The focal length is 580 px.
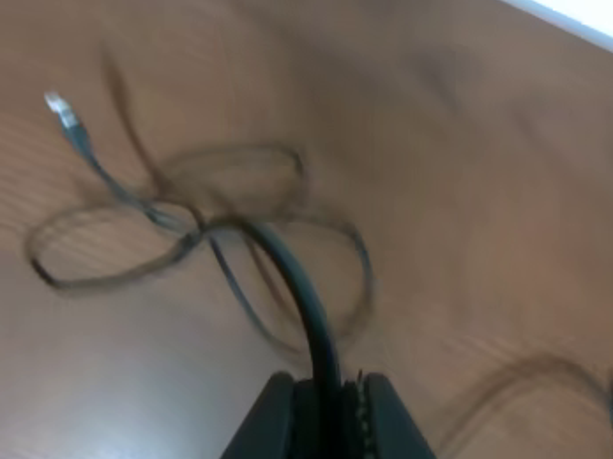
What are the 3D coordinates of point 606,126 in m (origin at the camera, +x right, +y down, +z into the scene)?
(0.265, -0.091, 0.489)

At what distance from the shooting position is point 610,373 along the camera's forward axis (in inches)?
18.15

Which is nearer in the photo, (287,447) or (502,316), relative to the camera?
(287,447)

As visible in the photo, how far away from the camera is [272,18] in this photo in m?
0.46

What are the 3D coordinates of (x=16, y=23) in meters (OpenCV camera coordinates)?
(-0.218, -0.155, 0.433)

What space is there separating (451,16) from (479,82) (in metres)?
0.06

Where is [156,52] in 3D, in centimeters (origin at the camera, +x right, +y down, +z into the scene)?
(-11.6, -13.8, 44.4)

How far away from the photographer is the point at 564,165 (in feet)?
1.57

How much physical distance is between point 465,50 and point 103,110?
29.9 centimetres

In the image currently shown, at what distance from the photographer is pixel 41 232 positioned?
0.42 m

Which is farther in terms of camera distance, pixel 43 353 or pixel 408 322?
pixel 408 322

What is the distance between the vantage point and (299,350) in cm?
43.1

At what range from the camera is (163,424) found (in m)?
0.41

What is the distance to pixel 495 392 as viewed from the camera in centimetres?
44.7

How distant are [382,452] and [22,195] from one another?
16.27 inches

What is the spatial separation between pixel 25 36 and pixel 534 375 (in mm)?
472

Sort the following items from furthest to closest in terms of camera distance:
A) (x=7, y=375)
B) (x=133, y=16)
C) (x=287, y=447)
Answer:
(x=133, y=16), (x=7, y=375), (x=287, y=447)

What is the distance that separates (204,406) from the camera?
0.42 m

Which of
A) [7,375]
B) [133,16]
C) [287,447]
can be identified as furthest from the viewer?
[133,16]

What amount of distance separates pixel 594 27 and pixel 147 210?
418mm

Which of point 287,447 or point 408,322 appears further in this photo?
point 408,322

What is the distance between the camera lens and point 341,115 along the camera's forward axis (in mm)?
458

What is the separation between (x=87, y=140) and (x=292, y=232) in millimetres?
167
